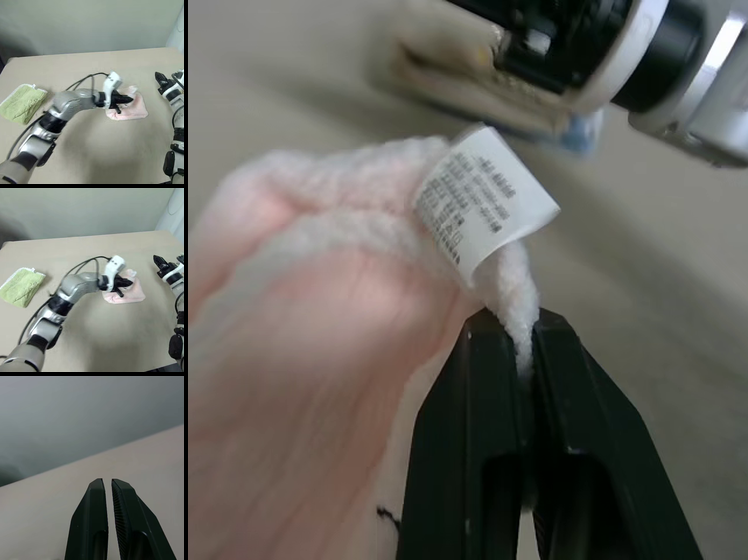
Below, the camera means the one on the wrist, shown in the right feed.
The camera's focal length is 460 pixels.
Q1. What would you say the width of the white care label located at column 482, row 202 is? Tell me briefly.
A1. I'd say 2.4 cm.

